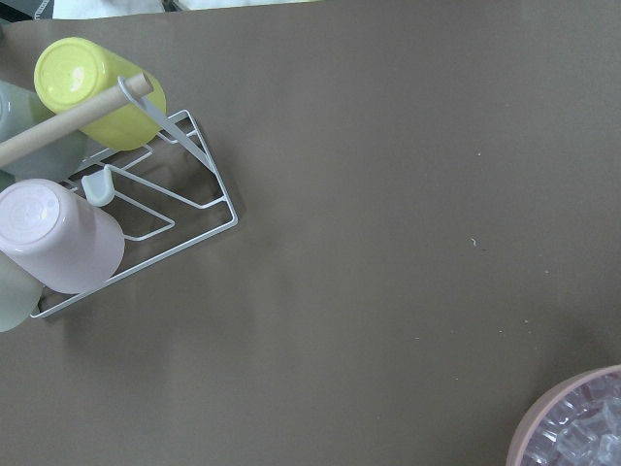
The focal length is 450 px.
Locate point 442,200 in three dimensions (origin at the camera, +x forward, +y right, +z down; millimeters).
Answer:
(435, 127, -34)

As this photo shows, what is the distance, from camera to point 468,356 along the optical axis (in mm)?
411

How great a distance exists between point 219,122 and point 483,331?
13.07 inches

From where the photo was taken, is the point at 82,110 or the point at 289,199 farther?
the point at 289,199

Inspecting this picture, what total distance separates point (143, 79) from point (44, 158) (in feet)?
0.414

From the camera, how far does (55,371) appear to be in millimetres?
450

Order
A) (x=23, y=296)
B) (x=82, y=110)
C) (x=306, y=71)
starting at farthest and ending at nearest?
1. (x=306, y=71)
2. (x=23, y=296)
3. (x=82, y=110)

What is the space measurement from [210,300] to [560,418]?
0.314 metres

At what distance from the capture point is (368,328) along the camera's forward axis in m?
0.425

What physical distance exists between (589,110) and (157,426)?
20.23 inches

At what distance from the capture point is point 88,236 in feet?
1.087

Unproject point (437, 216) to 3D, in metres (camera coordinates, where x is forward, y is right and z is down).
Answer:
(0.434, 0.121, -0.019)

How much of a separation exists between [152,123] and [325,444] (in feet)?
1.054

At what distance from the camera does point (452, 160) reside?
1.444 ft

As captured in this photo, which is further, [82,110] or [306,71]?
[306,71]

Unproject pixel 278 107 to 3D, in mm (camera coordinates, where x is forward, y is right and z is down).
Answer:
(469, -33, -133)

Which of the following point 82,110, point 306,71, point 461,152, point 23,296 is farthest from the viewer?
point 306,71

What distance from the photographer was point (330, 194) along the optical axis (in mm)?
448

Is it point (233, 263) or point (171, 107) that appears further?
point (171, 107)

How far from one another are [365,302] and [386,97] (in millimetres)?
207

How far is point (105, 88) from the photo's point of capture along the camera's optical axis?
31.5 cm

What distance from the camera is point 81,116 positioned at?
0.971 feet

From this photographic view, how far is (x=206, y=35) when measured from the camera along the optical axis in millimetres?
490
